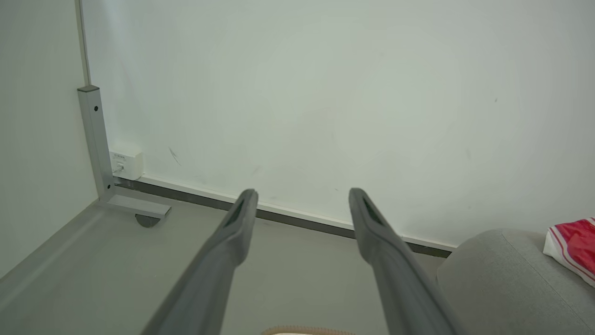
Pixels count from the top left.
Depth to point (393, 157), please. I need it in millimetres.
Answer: 710 millimetres.
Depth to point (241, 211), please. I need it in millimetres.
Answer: 96 millimetres.
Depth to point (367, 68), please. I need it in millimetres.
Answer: 586 millimetres.
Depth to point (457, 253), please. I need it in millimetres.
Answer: 616 millimetres.
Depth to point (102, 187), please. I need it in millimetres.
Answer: 604 millimetres.
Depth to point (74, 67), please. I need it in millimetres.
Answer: 453 millimetres.
